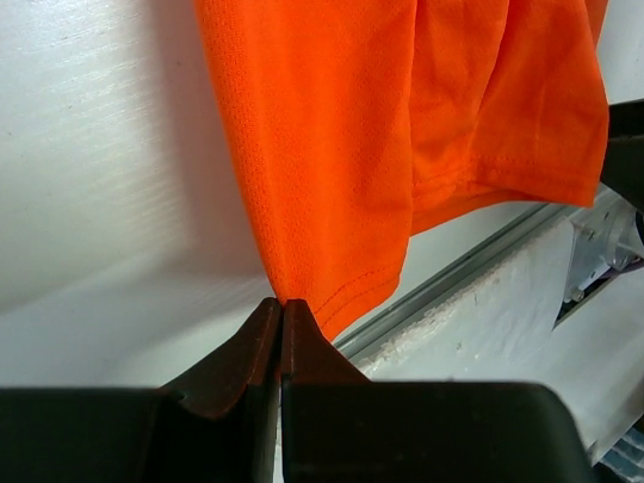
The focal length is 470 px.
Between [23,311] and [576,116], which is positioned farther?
[576,116]

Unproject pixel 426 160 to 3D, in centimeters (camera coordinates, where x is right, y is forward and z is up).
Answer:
(4.5, 20.6, 3.5)

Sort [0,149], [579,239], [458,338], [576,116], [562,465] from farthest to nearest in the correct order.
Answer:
[579,239], [458,338], [576,116], [0,149], [562,465]

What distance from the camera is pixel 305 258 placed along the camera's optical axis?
0.161 meters

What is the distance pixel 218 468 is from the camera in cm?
5.4

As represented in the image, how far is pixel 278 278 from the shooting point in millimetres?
153

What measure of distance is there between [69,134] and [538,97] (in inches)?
7.64

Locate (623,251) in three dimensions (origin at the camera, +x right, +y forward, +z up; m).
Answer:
(0.245, 0.386, -0.008)

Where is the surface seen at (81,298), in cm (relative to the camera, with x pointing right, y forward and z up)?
(-8.1, 15.2, -1.9)

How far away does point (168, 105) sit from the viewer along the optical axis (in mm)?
144

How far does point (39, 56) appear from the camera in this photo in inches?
4.69

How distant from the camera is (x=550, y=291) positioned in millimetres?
366

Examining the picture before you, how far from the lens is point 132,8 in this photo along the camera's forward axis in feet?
0.420

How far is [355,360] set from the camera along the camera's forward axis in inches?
10.04

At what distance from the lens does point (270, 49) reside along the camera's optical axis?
0.140m

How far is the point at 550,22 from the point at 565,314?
293mm

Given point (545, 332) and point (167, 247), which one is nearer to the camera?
point (167, 247)

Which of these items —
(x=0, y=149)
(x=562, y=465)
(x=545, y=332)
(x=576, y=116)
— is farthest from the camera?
(x=545, y=332)

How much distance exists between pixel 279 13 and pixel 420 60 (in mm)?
65

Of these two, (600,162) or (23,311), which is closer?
(23,311)

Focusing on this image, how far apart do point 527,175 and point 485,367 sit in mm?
181

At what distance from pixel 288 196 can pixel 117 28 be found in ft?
0.225

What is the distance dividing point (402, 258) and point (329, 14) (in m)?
0.095
